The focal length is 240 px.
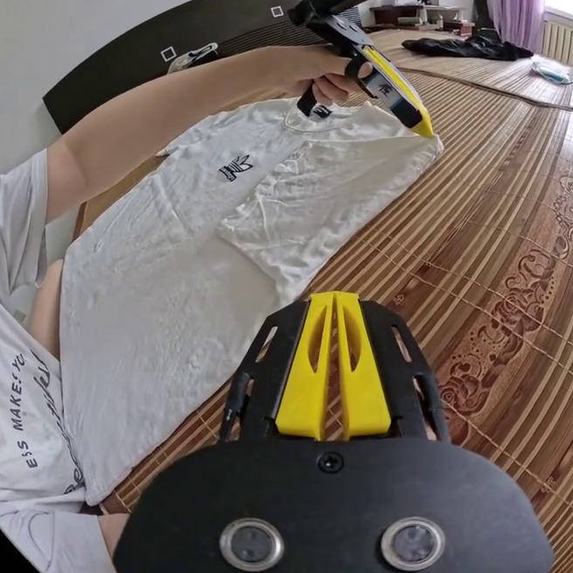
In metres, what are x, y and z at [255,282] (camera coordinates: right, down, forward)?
(-0.042, -0.005, 0.334)

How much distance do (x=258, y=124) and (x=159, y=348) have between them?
59.4 cm

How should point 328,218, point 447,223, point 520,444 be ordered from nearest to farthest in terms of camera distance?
point 520,444, point 447,223, point 328,218

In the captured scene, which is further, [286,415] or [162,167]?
[162,167]

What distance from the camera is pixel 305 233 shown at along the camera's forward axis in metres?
0.332

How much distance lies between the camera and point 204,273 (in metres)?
0.387

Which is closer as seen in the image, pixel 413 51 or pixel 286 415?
pixel 286 415

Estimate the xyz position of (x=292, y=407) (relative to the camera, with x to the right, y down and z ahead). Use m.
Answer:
(0.001, 0.035, 0.067)

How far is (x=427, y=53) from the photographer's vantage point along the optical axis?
2.007 feet

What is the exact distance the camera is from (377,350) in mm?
79

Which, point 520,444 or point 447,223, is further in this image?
point 447,223

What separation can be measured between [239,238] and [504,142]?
0.493 metres

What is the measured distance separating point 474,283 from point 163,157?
3.132 feet

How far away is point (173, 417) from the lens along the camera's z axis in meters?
0.293

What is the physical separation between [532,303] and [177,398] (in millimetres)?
426

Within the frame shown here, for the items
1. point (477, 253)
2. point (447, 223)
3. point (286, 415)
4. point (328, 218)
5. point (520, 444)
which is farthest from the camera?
point (328, 218)

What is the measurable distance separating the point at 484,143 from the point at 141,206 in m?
0.805

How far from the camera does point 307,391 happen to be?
0.071 m

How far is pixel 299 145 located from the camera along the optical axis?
0.463 metres

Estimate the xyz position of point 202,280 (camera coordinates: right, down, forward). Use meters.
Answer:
(-0.132, -0.008, 0.381)

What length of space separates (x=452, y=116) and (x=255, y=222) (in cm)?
45.7

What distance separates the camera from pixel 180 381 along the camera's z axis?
0.314 meters

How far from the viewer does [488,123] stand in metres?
0.305
